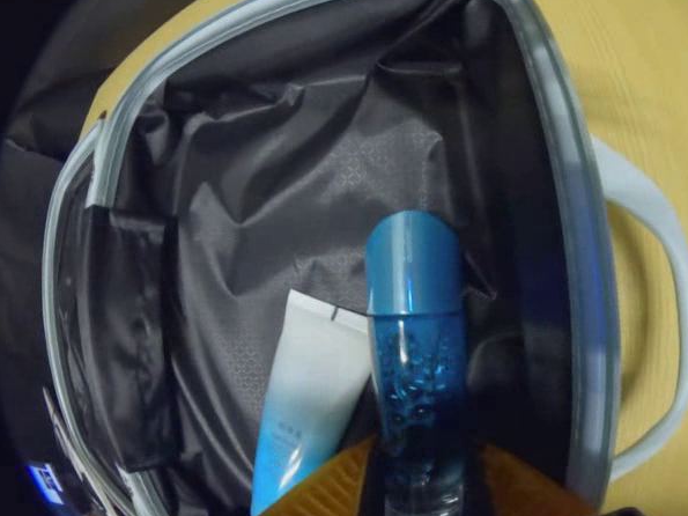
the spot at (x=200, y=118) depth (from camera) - 9.7 inches
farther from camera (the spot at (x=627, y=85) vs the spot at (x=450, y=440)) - the spot at (x=627, y=85)
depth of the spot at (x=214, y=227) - 8.9 inches
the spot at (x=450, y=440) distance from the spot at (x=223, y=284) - 6.2 inches
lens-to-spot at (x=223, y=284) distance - 8.5 inches
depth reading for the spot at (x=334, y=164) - 7.8 inches
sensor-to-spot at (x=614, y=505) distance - 5.3 inches
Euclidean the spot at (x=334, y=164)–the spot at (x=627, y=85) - 7.9 inches
